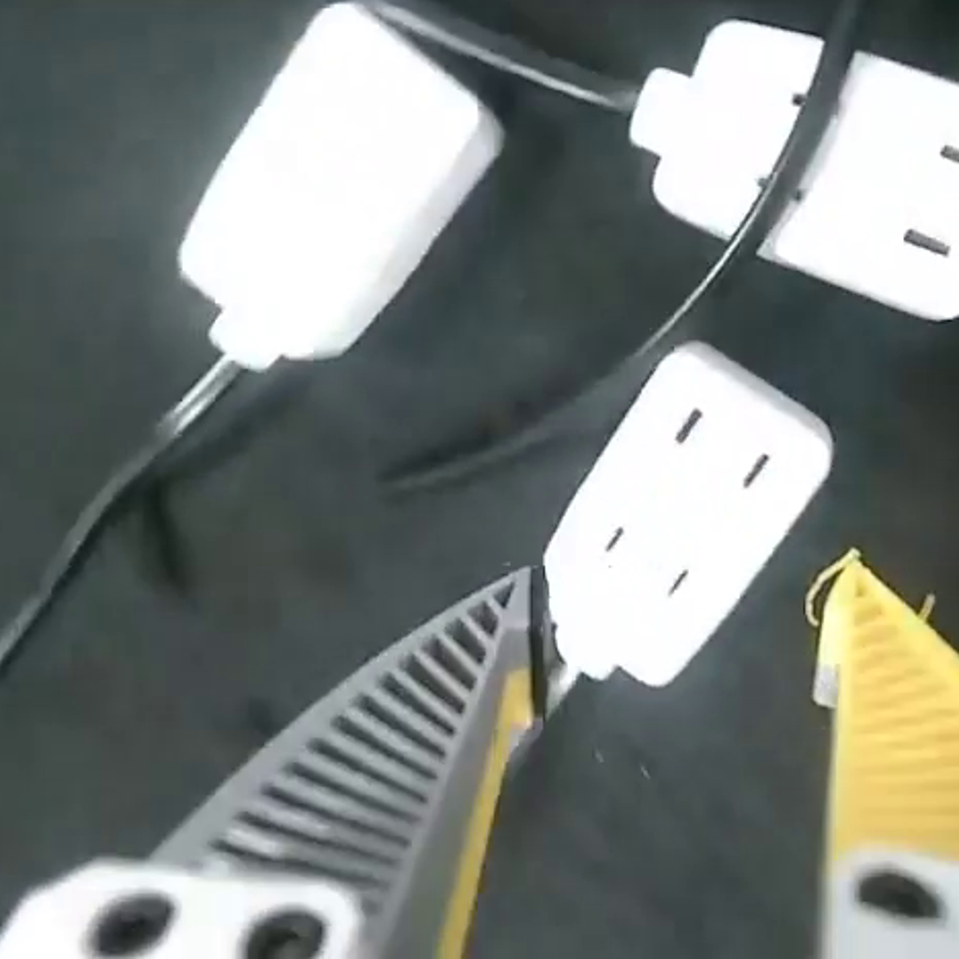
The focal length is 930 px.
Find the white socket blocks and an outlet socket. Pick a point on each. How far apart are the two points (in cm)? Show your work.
White socket blocks: pixel (337, 175), depth ~ 14.6 cm
Outlet socket: pixel (695, 513), depth ~ 14.2 cm
Gap across the image ~ 7.6 cm
Depth gap = 14.6 - 14.2 = 0.4 cm
Total distance = sqrt(gap across the image**2 + depth gap**2) = sqrt(7.6**2 + 0.4**2) = 7.6 cm
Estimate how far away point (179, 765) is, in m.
0.195
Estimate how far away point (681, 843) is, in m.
0.175
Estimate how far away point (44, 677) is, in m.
0.198
